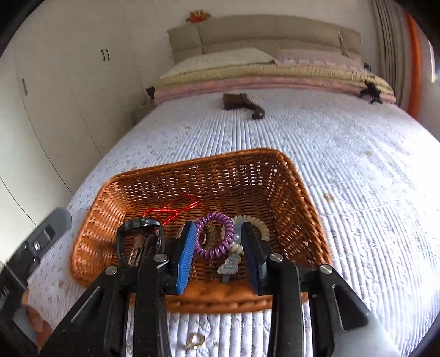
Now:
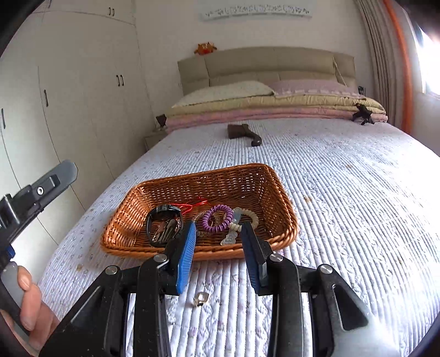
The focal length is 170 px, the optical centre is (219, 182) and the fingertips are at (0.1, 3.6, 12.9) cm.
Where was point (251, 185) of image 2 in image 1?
[257, 178]
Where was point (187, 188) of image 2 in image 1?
[171, 182]
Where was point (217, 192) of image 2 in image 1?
[211, 188]
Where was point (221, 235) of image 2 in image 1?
[218, 261]
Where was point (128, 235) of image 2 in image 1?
[102, 249]
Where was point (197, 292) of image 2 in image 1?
[190, 332]
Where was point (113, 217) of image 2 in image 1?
[81, 229]
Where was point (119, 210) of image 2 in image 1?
[88, 219]
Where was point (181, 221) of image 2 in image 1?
[162, 236]
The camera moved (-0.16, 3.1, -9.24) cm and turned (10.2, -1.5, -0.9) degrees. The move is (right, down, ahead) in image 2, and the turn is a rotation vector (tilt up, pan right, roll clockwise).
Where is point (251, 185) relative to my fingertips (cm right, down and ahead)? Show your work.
Same point in image 1: (257, 178)
Lens distortion: small
Corrected for the turn = (257, 178) rotated by (-10.2, 1.5, 0.9) degrees = (262, 209)
Disparity in y = 209 − 185 = 24 px
Pixels from centre = 209 − 182 = 27 px
Depth = (focal length × move down − pixels from centre × move ahead) ÷ disparity = (170 × 3.1 − 27 × (-9.24)) ÷ 24 = (527 − (-249.48)) ÷ 24 = 776.48 ÷ 24 = 32.4 cm
Right of the camera = (x − centre x) × depth ÷ focal length = (251 − 219) × 32.4 ÷ 170 = 6.1 cm
Down from the camera = (y − centre y) × depth ÷ focal length = (185 − 182) × 32.4 ÷ 170 = 0.6 cm
Offset = (right, down, depth) − fingertips = (6.1, 0.6, 32.4) − (0.1, 3.6, 12.9) = (6.0, -3.0, 19.5) cm
Between the fingers? no
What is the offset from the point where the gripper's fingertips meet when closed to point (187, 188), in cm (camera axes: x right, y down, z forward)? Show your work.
Same point in image 1: (171, 182)
Lens distortion: small
Corrected for the turn = (171, 182) rotated by (-10.2, 1.5, 0.9) degrees = (175, 212)
Disparity in y = 212 − 188 = 24 px
Pixels from centre = 212 − 182 = 30 px
Depth = (focal length × move down − pixels from centre × move ahead) ÷ disparity = (170 × 3.1 − 30 × (-9.24)) ÷ 24 = (527 − (-277.2)) ÷ 24 = 804.2 ÷ 24 = 33.5 cm
Right of the camera = (x − centre x) × depth ÷ focal length = (187 − 219) × 33.5 ÷ 170 = -6.3 cm
Down from the camera = (y − centre y) × depth ÷ focal length = (188 − 182) × 33.5 ÷ 170 = 1.2 cm
Offset = (right, down, depth) − fingertips = (-6.3, 1.2, 33.5) − (0.1, 3.6, 12.9) = (-6.4, -2.4, 20.6) cm
Between the fingers? no
